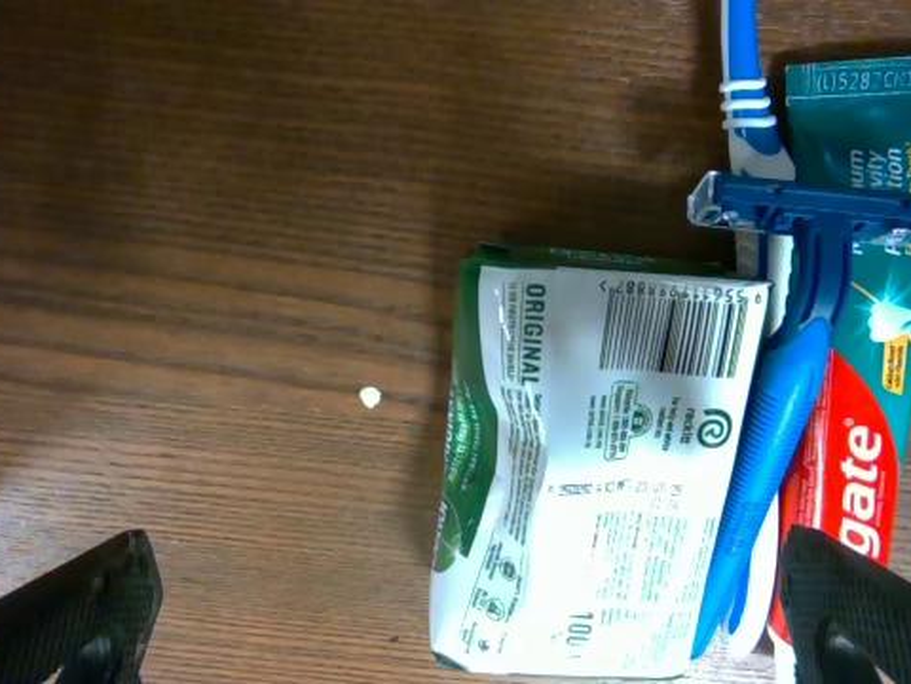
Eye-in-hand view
> Is the toothpaste tube at <879, 111> more or less of a hazard to an arm working on the left side of the view than to one on the right?
(A) less
(B) more
A
> If y counts upward from the bottom of the image, does max(y of the blue razor at <832, 219>, y of the toothpaste tube at <879, 111>) equal the y of the blue razor at <832, 219>?
(A) yes
(B) no
B
> Counting pixel columns from the left edge, does the blue razor at <832, 219> come before the middle column?
(A) no
(B) yes
A
